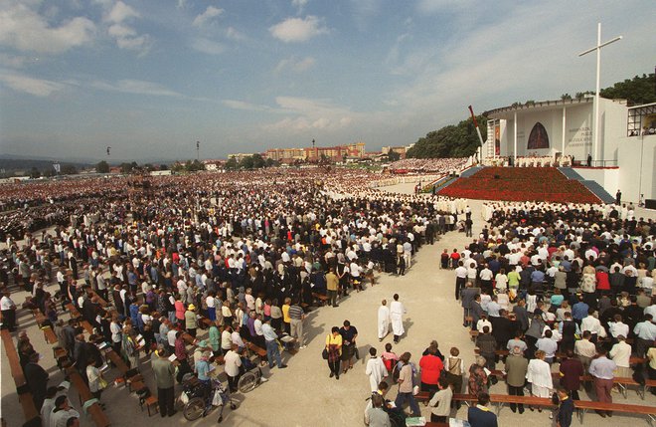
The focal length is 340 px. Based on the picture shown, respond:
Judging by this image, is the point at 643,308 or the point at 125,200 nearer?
the point at 643,308

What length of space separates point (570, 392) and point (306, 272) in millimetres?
6748

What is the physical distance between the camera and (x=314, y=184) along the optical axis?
1661 inches

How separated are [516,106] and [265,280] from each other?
1261 inches

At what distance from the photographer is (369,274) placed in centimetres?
1175

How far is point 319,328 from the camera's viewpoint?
8656 millimetres

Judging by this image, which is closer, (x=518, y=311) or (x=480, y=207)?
(x=518, y=311)

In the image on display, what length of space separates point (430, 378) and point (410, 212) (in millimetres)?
12982

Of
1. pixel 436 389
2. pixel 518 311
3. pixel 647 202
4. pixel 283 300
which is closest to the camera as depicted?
pixel 436 389

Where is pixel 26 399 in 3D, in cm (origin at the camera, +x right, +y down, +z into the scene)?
(-528, 326, 601)

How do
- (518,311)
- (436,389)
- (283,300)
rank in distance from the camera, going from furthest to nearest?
(283,300) → (518,311) → (436,389)

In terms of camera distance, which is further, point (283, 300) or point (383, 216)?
point (383, 216)

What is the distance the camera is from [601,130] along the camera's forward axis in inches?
1069

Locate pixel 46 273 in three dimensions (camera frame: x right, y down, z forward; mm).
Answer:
(-11431, 2419, 13922)

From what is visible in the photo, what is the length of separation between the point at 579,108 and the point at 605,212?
718 inches

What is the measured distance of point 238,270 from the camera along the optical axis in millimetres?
10672

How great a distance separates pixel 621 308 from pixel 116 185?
59199 millimetres

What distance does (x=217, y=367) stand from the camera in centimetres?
723

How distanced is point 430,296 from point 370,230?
4.29m

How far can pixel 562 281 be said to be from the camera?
28.5 feet

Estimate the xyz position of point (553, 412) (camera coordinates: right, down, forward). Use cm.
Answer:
(352, 311, 537)

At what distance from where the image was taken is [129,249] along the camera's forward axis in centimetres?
1487

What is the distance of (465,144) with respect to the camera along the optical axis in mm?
77750
